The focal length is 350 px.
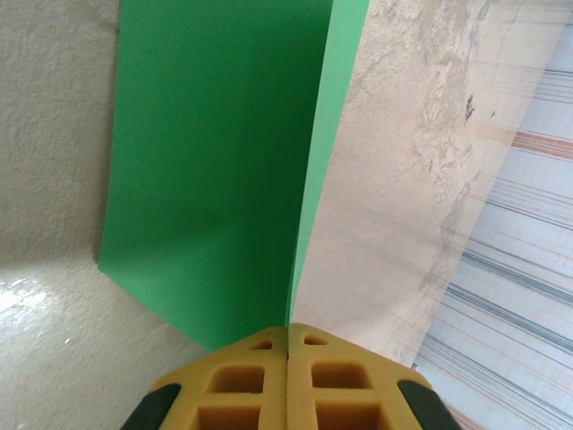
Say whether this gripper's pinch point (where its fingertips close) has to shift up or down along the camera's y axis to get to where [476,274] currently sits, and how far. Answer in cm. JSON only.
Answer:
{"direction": "down", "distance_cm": 7.9}

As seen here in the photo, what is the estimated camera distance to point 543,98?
0.57 meters

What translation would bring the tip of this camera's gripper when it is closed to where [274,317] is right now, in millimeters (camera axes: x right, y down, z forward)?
(-3, -4, 7)

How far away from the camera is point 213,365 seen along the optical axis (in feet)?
0.23

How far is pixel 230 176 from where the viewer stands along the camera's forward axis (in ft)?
0.30

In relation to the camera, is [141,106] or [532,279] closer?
[141,106]

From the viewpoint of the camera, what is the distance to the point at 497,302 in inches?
24.26

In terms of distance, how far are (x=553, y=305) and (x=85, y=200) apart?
2.323ft

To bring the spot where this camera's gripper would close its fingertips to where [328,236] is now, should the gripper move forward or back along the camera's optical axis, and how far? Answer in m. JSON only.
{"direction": "forward", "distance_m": 0.103}

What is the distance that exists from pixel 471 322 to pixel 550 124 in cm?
36.7

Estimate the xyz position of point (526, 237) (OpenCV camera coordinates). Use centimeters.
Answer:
(41.5, 4.3, 58.7)

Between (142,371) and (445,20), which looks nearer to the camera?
(142,371)

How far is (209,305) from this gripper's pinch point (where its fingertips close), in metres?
0.03

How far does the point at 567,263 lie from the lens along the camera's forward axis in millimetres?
557

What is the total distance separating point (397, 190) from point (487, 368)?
0.56 m

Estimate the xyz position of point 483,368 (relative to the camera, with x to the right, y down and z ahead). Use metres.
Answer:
(0.368, 0.285, 0.632)

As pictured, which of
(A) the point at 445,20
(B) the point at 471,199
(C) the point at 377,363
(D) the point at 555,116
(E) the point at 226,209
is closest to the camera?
(C) the point at 377,363

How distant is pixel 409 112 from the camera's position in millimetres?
216

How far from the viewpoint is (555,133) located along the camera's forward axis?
560 mm

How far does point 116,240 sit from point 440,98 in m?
0.24

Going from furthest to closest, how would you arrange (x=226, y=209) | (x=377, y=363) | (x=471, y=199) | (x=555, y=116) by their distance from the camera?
(x=555, y=116) → (x=471, y=199) → (x=226, y=209) → (x=377, y=363)

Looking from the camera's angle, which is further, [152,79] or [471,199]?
[471,199]

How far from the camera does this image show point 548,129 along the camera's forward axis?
565 millimetres

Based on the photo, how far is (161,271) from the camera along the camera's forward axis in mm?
99

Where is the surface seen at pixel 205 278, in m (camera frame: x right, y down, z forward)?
(-0.022, 0.019, 0.099)

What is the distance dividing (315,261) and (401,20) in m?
0.13

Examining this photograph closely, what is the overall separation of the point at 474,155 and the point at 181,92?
15.58 inches
